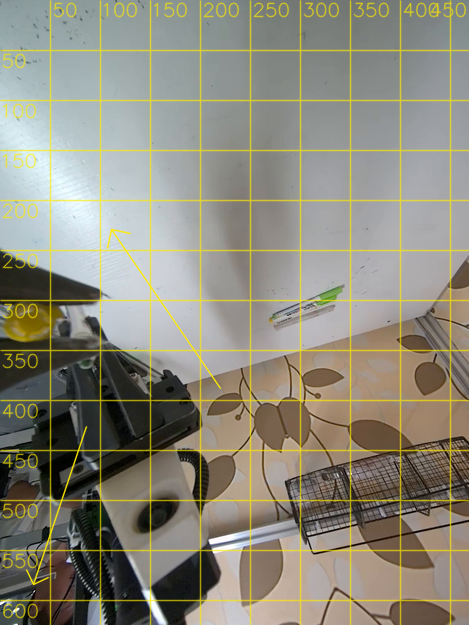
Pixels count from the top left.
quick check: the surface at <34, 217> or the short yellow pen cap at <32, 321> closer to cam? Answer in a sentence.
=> Pretty sure it's the short yellow pen cap at <32, 321>.
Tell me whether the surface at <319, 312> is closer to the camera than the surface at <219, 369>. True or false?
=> True.
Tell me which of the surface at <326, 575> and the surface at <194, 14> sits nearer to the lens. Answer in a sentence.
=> The surface at <194, 14> is the nearer one.
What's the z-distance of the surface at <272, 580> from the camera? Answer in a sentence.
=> Its depth is about 22.7 inches.
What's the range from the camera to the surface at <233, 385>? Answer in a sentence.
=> I'd say 32.9 inches.
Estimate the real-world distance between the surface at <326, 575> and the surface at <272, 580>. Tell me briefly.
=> 4.6 inches
